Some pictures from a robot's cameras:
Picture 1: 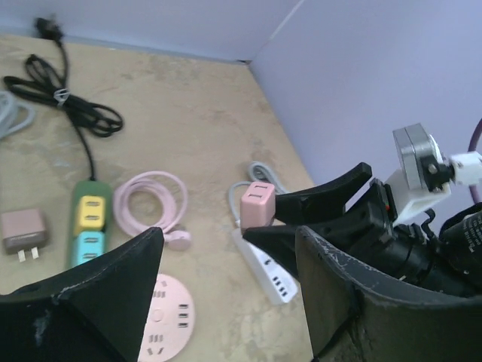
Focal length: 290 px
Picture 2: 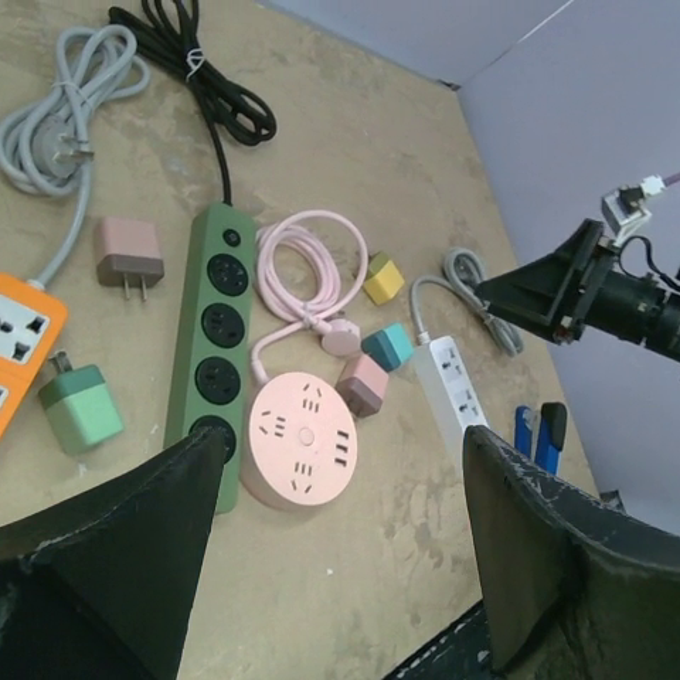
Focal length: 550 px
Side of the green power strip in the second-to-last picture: left.
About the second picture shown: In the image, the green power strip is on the left.
